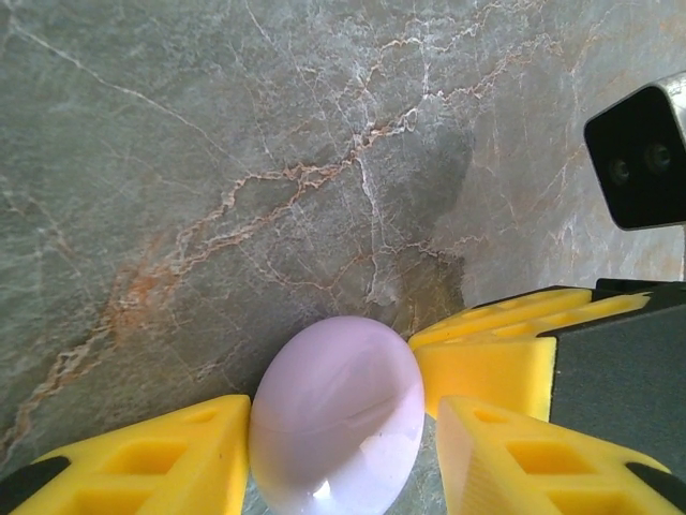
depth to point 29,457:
3 inches.
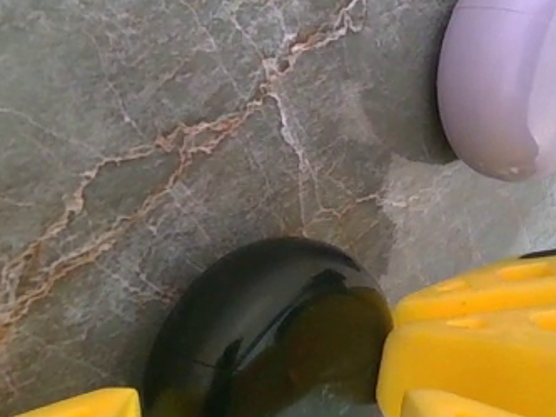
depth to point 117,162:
4 inches.
